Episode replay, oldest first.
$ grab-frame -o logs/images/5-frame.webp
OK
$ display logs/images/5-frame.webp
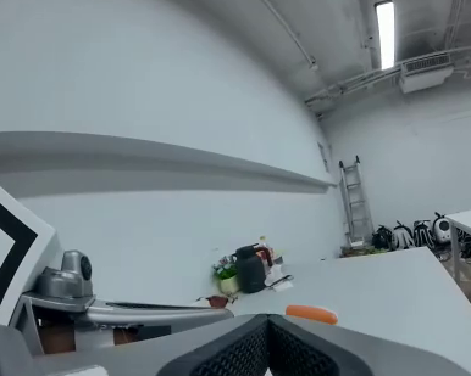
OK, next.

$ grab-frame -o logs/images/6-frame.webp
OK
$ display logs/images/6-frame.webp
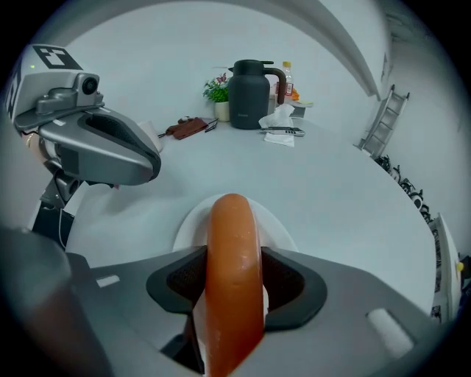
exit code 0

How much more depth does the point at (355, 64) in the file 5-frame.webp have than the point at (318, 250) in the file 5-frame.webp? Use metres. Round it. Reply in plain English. The point at (355, 64) in the file 5-frame.webp is farther by 0.5 meters.
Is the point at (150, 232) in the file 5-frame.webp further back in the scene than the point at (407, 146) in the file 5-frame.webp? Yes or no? no
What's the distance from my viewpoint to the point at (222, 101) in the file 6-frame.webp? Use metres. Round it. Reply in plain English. Maybe 0.4 meters.
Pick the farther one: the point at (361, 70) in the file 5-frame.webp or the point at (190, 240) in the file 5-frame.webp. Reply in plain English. The point at (361, 70) in the file 5-frame.webp.
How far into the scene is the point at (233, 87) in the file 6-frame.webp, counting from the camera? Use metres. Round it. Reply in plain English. 0.3 meters.
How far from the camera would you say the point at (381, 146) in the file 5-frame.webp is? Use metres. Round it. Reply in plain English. Looks like 2.9 meters.
